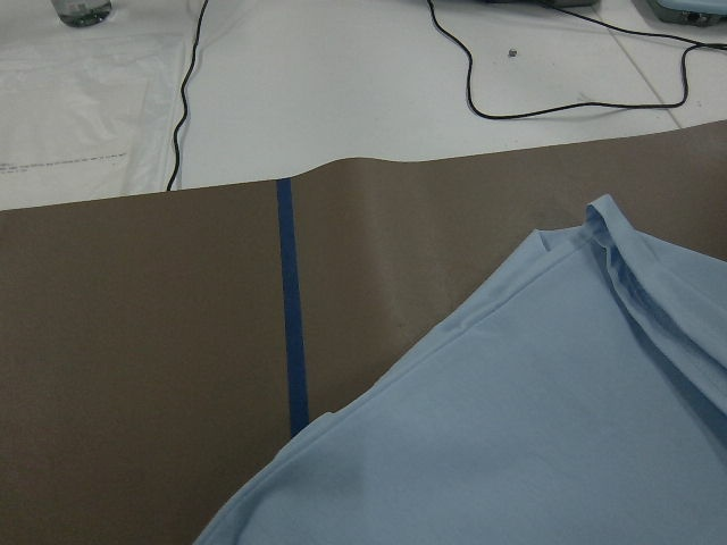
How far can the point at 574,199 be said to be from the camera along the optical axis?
361 millimetres

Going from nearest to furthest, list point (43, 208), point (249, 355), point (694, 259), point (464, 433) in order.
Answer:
point (464, 433)
point (249, 355)
point (694, 259)
point (43, 208)

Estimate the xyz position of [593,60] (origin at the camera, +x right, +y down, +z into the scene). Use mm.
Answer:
(271, -254, 624)

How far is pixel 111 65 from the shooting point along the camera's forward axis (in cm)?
63.7

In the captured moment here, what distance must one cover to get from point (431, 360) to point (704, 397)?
0.474ft

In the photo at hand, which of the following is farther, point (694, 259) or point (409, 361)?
point (694, 259)

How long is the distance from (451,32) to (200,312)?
1.707 feet

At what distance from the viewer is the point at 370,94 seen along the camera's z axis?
59.8cm

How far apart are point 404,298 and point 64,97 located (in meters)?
0.52

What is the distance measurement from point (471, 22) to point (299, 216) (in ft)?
1.52

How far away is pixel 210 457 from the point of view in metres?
0.27

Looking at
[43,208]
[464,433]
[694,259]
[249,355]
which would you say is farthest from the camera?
[43,208]

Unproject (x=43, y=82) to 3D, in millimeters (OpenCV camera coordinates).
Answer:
(-380, -230, 624)

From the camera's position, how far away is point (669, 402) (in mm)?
277

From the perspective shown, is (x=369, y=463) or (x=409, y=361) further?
(x=409, y=361)

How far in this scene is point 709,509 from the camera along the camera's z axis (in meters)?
0.25

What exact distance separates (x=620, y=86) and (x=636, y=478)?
1.603ft

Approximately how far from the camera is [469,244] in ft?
1.12

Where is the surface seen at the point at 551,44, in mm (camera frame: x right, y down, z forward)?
(228, -281, 643)

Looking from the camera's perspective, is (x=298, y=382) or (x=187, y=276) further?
(x=187, y=276)

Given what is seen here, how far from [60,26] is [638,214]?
2.404 ft

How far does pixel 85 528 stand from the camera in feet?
0.82

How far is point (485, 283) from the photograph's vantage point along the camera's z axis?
32.3 cm
